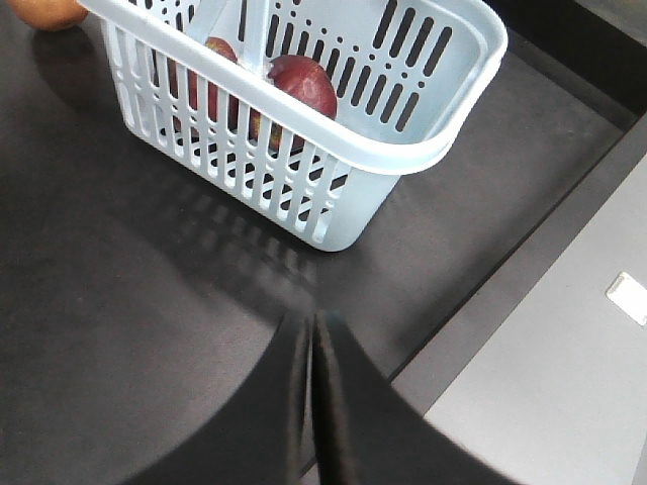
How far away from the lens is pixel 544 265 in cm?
34.8

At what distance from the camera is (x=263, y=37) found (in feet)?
0.869

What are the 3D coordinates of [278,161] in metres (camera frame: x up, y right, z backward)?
(0.040, -0.022, -0.328)

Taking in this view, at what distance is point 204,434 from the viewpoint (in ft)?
0.226

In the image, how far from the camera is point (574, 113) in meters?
0.563

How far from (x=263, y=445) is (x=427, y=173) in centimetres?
42.6

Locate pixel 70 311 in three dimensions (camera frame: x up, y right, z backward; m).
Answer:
(-0.059, -0.160, -0.332)

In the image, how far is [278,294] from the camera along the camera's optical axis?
0.369m

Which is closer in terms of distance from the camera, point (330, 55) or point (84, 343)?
point (84, 343)

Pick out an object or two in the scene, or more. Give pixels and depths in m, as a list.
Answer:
- basket [334, 141]: 0.267 m

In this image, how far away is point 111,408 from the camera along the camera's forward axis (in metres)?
0.304

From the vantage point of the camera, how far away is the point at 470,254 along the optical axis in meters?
0.424

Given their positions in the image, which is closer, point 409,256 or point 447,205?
point 409,256

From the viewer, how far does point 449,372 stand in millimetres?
291

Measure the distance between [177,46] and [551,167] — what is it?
15.34 inches

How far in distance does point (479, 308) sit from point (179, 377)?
0.197 m

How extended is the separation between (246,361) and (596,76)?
1.730 feet

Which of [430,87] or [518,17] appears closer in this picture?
[430,87]
